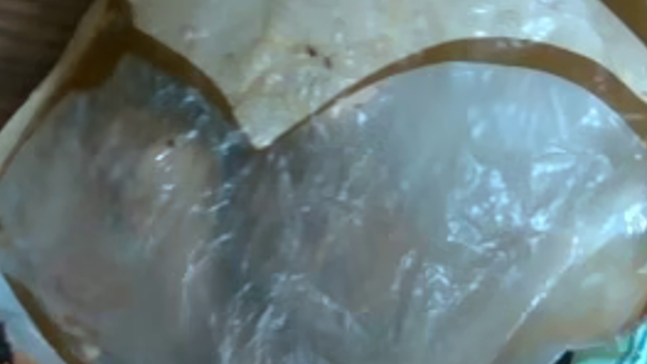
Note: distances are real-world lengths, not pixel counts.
[request] Find the distance between the spot at <407, 28> and the spot at <458, 217>.
[reply] Approx. 3.0 cm
[request] I'm checking: the spot at <193, 72> further than 9 cm from the camera? (Y/N)
[reply] Y
[request] How far away from the viewer does the spot at <407, 28> sit?
[reply] Approx. 12.1 cm
[request] what's the real distance the spot at <291, 242> to the spot at <468, 153>
[reply] Approx. 3.1 cm
[request] Could you estimate how far the spot at <281, 151> is from the camera?
[reply] Approx. 12.6 cm
